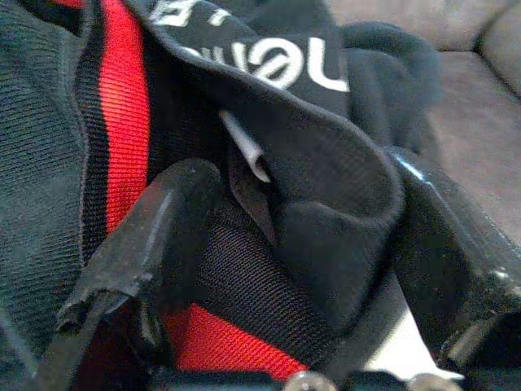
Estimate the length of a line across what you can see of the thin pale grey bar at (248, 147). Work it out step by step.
Real span: about 2.6 cm
Edge pixels: (227, 111), (269, 182)
Span in the image = sqrt((269 - 227)^2 + (182 - 111)^2) = 82 px
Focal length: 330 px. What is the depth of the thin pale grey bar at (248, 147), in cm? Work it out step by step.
Distance from the camera = focal length * real span / span in the image = 330 * 2.6 / 82 = 10.5 cm
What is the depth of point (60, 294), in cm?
7.7
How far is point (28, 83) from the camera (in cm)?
9.7
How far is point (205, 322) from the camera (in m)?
0.091
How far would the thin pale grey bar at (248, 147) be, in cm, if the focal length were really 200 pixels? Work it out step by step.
Distance from the camera = focal length * real span / span in the image = 200 * 2.6 / 82 = 6.3 cm
